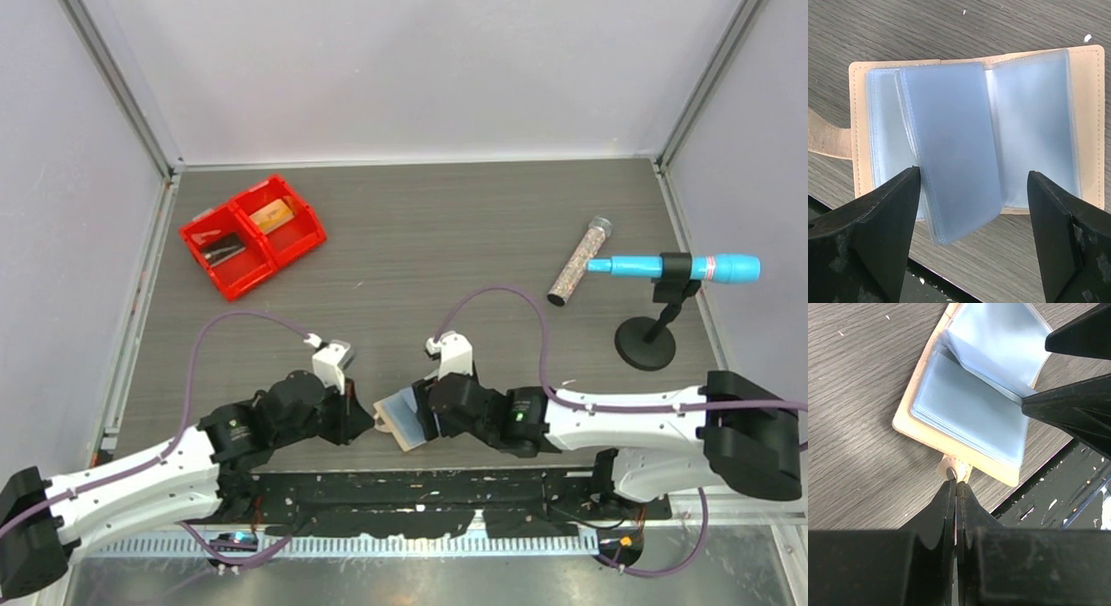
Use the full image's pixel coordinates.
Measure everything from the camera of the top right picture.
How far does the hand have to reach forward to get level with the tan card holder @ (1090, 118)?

1.7 in.

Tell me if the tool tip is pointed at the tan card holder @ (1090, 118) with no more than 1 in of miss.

no

